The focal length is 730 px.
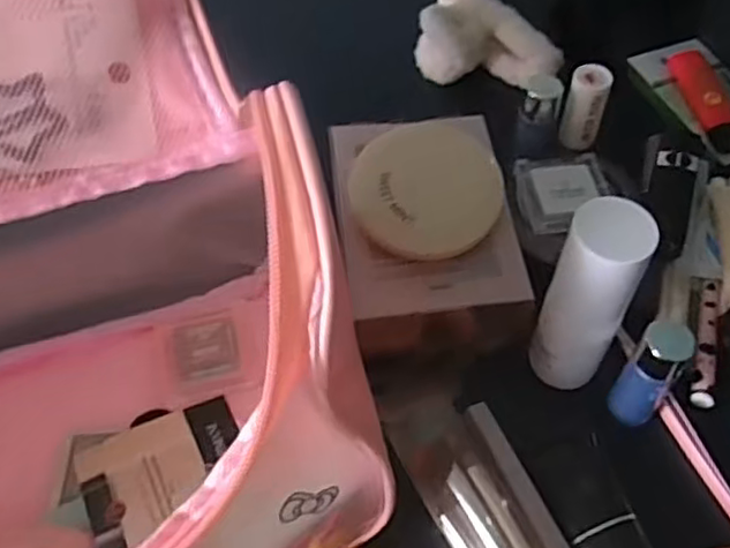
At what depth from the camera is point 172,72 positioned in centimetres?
28.6

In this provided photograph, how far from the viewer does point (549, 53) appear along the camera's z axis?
17.01 inches

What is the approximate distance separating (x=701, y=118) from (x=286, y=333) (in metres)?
0.319

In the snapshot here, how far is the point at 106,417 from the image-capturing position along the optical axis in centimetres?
32.9

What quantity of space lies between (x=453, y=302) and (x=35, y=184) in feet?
0.570

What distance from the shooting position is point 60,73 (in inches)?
10.90

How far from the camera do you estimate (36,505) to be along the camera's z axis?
0.307 meters

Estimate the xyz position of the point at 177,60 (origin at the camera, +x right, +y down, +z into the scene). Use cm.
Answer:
(-7.2, -8.2, 28.6)

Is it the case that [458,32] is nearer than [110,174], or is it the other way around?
[110,174]

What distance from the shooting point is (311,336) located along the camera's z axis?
0.208 meters

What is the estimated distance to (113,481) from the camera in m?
0.303

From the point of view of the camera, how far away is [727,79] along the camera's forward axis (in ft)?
1.427

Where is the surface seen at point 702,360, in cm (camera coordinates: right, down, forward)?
(15.8, 4.1, 33.5)

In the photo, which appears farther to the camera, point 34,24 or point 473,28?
point 473,28

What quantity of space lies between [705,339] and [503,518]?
0.137m

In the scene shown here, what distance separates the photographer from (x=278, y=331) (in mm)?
204

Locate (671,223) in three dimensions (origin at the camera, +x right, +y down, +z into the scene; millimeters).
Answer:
(154, -25, 358)

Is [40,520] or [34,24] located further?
[40,520]

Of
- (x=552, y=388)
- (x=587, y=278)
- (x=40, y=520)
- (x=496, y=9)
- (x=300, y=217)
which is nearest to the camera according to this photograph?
(x=300, y=217)

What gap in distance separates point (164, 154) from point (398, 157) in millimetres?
116

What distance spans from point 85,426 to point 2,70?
15.0 cm

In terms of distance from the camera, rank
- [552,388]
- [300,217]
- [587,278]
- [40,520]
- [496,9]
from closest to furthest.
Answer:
[300,217]
[587,278]
[40,520]
[552,388]
[496,9]

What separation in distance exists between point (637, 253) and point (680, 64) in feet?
0.762
